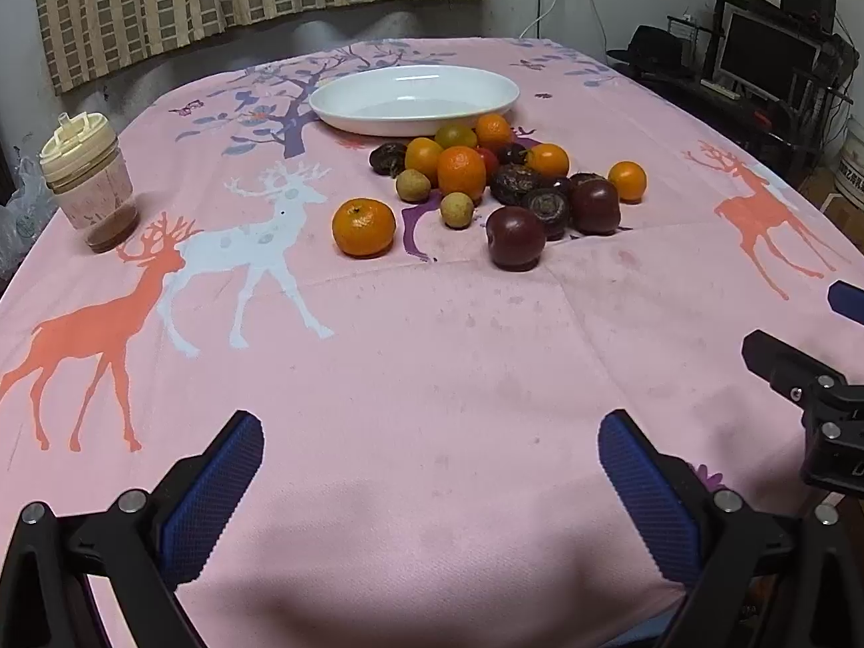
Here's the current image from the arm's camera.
Width of the purple fruit please. Answer: 3.9 cm
depth from camera for the purple fruit Answer: 24.8 cm
Which object, the lidded jar or the empty white oval plate, has more distance to the camera? Answer: The empty white oval plate
